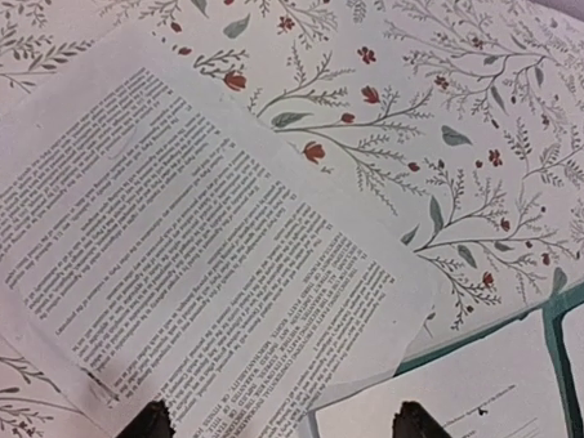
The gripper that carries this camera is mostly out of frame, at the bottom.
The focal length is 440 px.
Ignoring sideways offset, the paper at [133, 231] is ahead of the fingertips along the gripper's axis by 15.3 cm.
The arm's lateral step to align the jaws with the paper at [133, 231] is 8.8 cm left.
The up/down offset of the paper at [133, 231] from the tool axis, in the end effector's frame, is 3.3 cm down.
